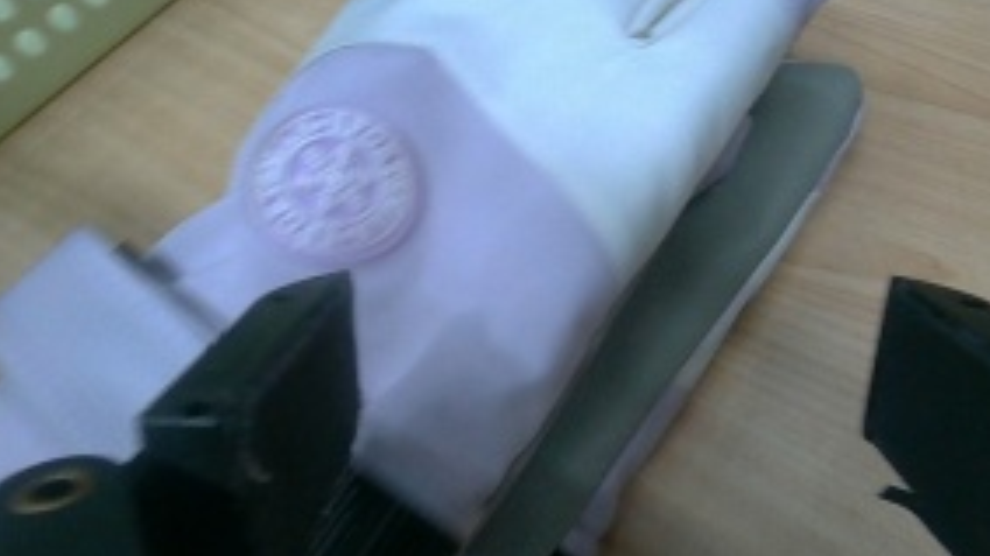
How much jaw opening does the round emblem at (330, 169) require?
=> 1.2 in
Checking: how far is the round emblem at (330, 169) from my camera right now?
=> 5.2 in
